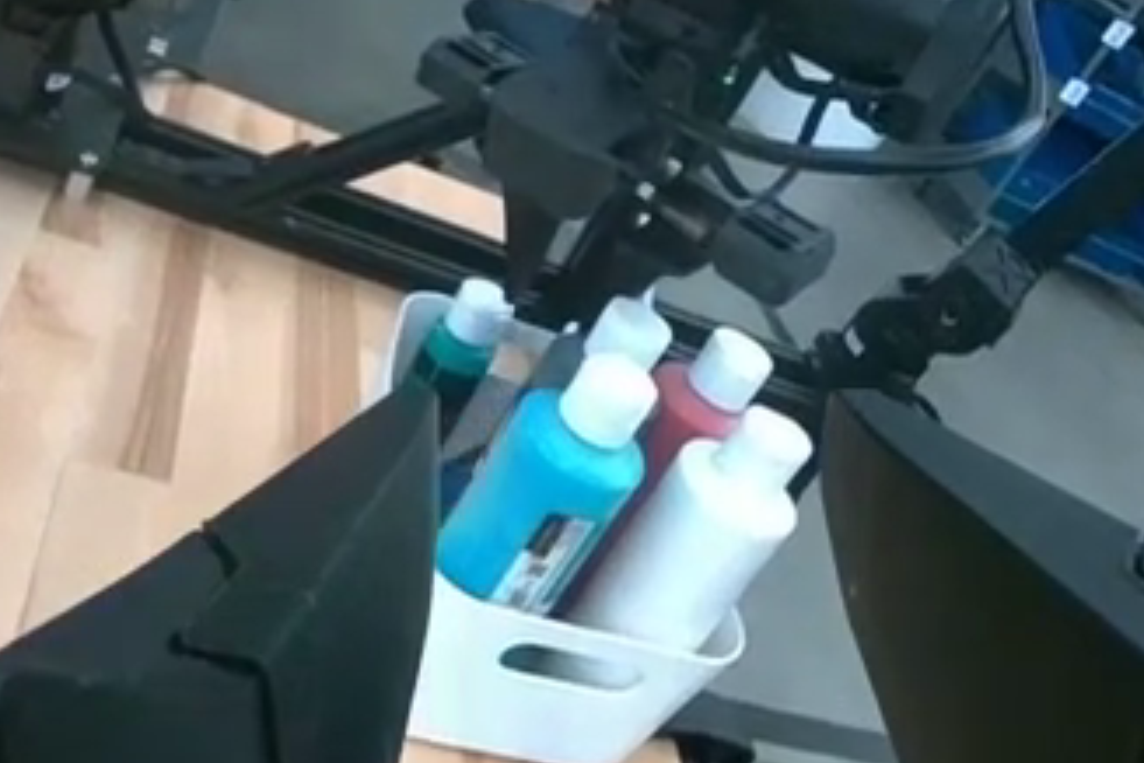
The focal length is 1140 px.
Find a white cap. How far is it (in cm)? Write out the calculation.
Pixel: (606, 404)
Endpoints: (582, 439), (631, 366)
Span in the image = sqrt((631 - 582)^2 + (439 - 366)^2) = 88 px
Physical span ≈ 2.9 cm
Depth = focal length * physical span / span in the image = 1140 * 2.9 / 88 = 37.6 cm
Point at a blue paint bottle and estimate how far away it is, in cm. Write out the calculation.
Pixel: (561, 474)
Endpoints: (484, 597), (629, 362)
Span in the image = sqrt((629 - 484)^2 + (597 - 362)^2) = 276 px
Physical span ≈ 9.8 cm
Depth = focal length * physical span / span in the image = 1140 * 9.8 / 276 = 40.5 cm
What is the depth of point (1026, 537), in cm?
7.5
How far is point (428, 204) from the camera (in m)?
0.803
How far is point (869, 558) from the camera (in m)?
0.095
